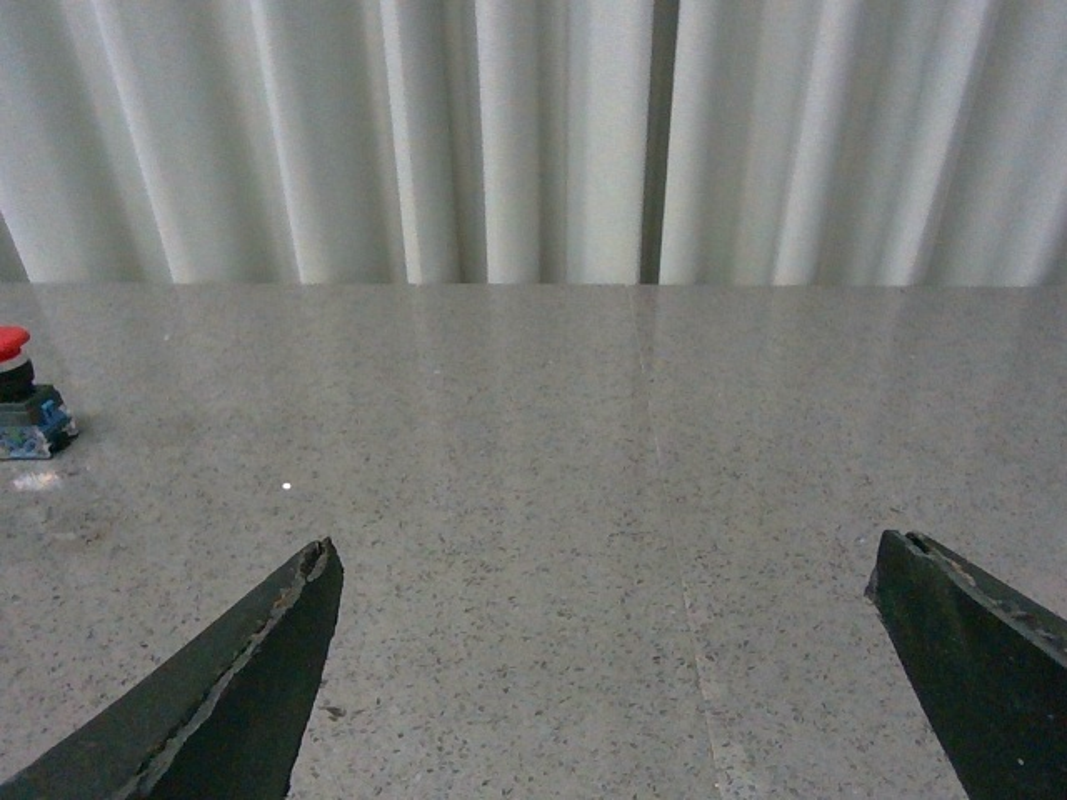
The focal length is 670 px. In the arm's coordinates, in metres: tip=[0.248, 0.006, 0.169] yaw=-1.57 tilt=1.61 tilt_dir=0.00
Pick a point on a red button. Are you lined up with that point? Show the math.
Red button: pixel (12, 337)
Where the gripper would land if it went straight down: below the picture
Error right in the picture ≈ -0.312 m
Error up in the picture ≈ 0.277 m
Picture right, in the arm's axes = (cos(yaw), sin(yaw)) = (cos(-1.57), sin(-1.57)) = (0.001, -1.000)
Picture up, in the arm's axes = (-sin(yaw), cos(yaw)) = (1.000, 0.001)
Move = error right * picture right + error up * picture up = -0.312 * (0.001, -1.000) + 0.277 * (1.000, 0.001) = (0.277, 0.312) m
Target = tip + move = (0.248, 0.006) + (0.277, 0.312) = (0.525, 0.318) m
Length of the move = sqrt(0.277^2 + 0.312^2) = 0.417 m
Lined up (within 0.02 m)? 0.417 >= 0.02, so no
